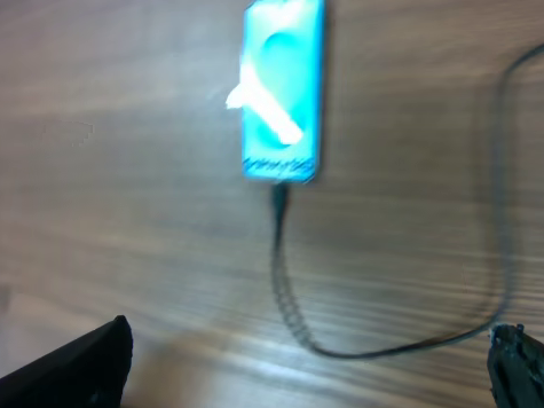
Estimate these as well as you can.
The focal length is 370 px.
Q1. Horizontal alignment with the phone requires moving which way, left or right?
A1. left

Q2. Quick check: fingertips to the phone, along the approach axis, how far in meters? No need to be exact. Leave out the unit.
A2. 0.24

